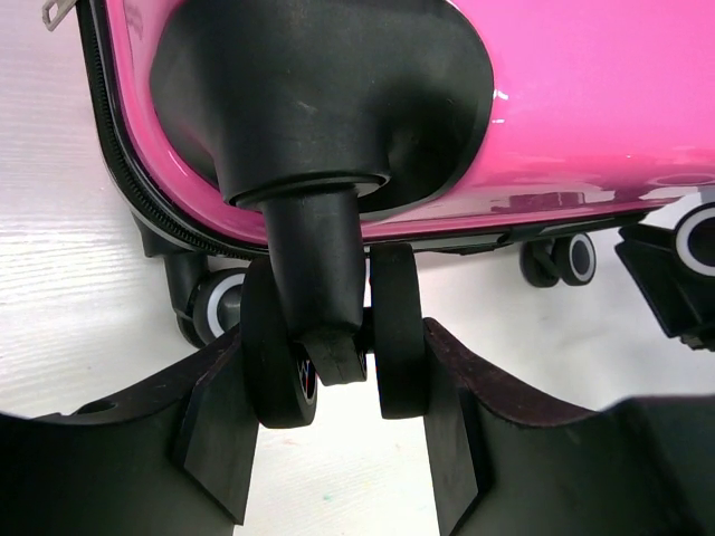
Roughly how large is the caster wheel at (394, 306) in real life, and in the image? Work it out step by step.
Physical span ~ 4.8 cm
Opposite edges: (388, 244), (407, 417)
Apparent span = sqrt((407 - 388)**2 + (417 - 244)**2) = 174 px
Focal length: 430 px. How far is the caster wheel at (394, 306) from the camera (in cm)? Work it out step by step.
Depth = focal length * physical span / apparent span = 430 * 4.8 / 174 = 11.9 cm
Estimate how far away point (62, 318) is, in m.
0.26
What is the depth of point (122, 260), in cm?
27.3
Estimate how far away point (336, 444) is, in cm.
33.8
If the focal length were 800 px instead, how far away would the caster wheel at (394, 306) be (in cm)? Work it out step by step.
Depth = focal length * physical span / apparent span = 800 * 4.8 / 174 = 22.1 cm
